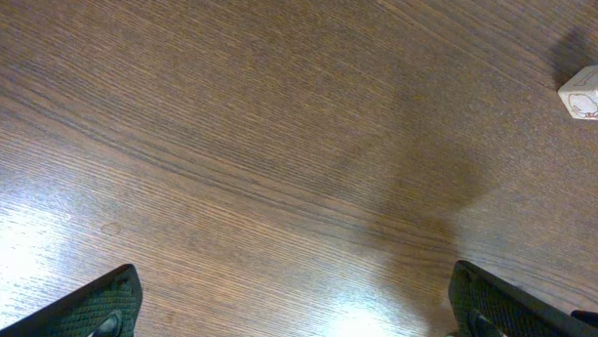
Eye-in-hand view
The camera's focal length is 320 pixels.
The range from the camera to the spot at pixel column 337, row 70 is 22.9 cm.
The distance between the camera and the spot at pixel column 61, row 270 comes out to 23.4 cm.
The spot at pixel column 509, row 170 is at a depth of 26.1 cm.
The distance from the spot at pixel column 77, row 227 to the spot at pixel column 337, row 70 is 22.1 cm.
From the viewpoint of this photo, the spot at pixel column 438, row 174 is 25.5 cm away.
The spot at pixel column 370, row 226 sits 25.6 cm from the camera.
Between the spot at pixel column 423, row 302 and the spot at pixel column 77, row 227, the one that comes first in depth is the spot at pixel column 77, row 227.
